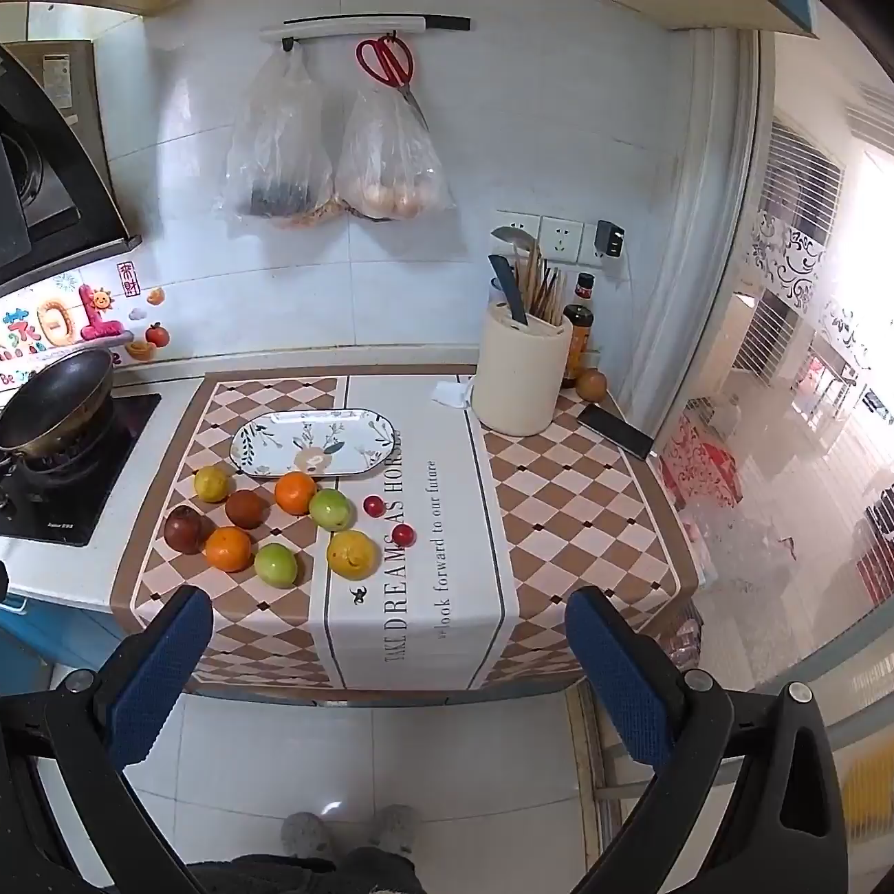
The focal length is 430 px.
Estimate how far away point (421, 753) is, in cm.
100.1
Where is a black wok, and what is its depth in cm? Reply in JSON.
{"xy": [64, 395], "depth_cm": 72.5}
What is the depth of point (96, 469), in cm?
68.6
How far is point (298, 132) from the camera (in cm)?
47.2
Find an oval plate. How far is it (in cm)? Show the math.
Position in the image: (316, 442)
Edges: (230, 447), (393, 440)
Span in pixels = sqrt((393 - 230)**2 + (447 - 440)**2) = 163 px
True span ~ 28.0 cm
Depth = focal length * true span / span in pixels = 430 * 28.0 / 163 = 73.9 cm
